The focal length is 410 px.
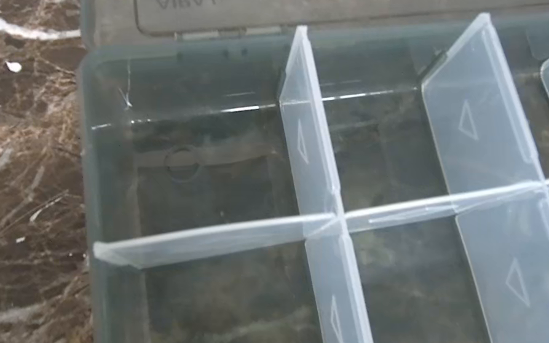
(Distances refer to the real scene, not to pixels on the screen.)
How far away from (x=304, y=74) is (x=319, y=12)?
0.287ft

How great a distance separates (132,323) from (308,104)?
0.096 metres

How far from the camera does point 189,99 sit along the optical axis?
18.2 cm

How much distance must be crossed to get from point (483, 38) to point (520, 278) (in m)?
0.086

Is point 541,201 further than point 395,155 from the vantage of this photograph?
No

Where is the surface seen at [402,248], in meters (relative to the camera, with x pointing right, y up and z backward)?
(0.057, -0.032, -0.184)

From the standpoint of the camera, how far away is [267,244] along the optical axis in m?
0.177

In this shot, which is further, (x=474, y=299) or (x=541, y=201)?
(x=474, y=299)

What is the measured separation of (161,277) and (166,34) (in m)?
0.107

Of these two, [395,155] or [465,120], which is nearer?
[465,120]

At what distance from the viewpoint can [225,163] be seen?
185mm

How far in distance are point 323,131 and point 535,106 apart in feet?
0.479

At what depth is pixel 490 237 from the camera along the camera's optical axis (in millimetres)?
167

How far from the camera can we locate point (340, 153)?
0.192m

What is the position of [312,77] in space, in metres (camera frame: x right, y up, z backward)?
(0.013, 0.029, -0.138)

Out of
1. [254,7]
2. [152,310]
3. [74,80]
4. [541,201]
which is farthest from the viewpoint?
[254,7]

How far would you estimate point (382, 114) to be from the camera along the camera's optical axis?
200 mm

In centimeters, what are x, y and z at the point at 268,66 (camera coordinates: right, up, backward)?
(-0.2, 3.9, -16.6)

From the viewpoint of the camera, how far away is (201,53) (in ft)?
0.501

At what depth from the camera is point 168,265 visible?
17.1 cm

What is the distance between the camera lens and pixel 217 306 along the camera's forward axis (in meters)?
0.170

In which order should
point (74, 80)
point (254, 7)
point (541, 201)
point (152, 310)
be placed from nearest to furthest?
point (541, 201)
point (152, 310)
point (74, 80)
point (254, 7)
